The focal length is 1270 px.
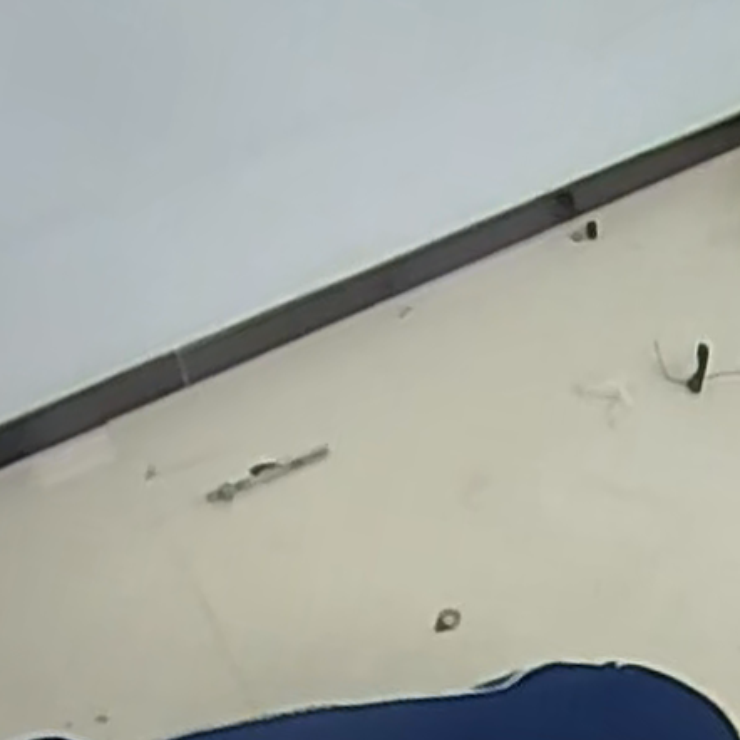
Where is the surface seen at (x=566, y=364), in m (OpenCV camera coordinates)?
(0.186, -0.005, 1.185)

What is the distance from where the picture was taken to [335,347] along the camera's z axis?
1227mm

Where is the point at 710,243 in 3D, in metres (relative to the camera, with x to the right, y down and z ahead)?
(0.347, -0.128, 1.271)

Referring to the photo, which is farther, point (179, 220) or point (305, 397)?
point (305, 397)

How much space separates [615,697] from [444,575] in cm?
57.8

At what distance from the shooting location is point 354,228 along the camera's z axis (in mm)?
1144

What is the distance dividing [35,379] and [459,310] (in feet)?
1.31

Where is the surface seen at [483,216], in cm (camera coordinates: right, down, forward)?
(11.4, -15.2, 127.0)

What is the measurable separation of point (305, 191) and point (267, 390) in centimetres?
21.9

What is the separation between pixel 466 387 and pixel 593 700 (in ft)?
2.30

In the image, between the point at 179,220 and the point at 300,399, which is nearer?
the point at 179,220

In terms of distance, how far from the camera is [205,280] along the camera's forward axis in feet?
3.53

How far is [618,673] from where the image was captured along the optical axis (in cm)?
49.9

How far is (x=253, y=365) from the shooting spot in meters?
1.20

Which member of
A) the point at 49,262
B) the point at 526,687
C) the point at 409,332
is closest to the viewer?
the point at 526,687

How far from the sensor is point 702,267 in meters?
1.26

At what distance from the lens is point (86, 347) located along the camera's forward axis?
1068mm

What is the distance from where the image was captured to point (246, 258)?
42.57 inches

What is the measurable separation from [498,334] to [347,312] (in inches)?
5.73

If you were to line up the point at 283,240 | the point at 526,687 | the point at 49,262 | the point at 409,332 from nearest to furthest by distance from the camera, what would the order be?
the point at 526,687 < the point at 49,262 < the point at 283,240 < the point at 409,332

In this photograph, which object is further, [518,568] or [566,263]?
[566,263]

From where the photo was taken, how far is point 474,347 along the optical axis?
1207 mm

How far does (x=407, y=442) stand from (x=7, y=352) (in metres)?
0.34
